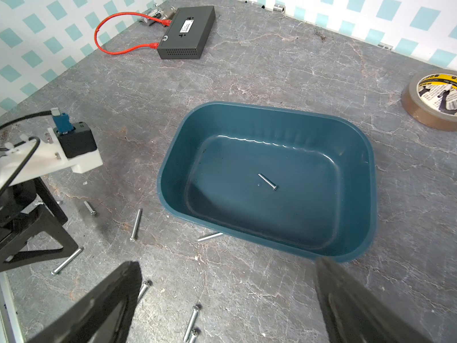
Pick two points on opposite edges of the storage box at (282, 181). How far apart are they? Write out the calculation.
Physical span ≈ 24.7 cm
Edges: (162, 162), (376, 196)
Span in the image = sqrt((376 - 162)^2 + (196 - 162)^2) = 217 px
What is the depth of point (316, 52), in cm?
40.0
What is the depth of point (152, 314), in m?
0.238
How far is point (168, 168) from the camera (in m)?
0.257
